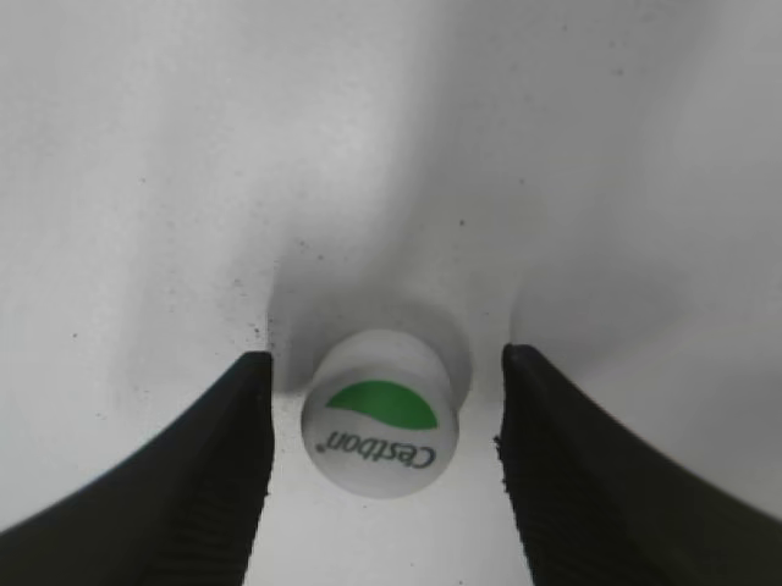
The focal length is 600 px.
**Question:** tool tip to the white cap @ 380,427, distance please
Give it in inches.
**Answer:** approx 0.3 in

